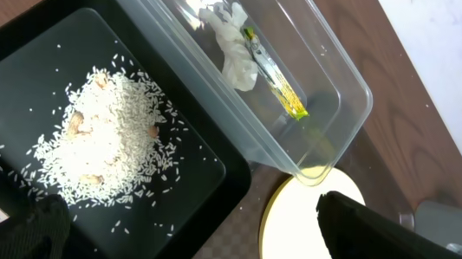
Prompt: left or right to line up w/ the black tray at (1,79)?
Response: Confirmed: left.

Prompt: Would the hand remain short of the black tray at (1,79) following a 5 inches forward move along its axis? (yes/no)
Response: Yes

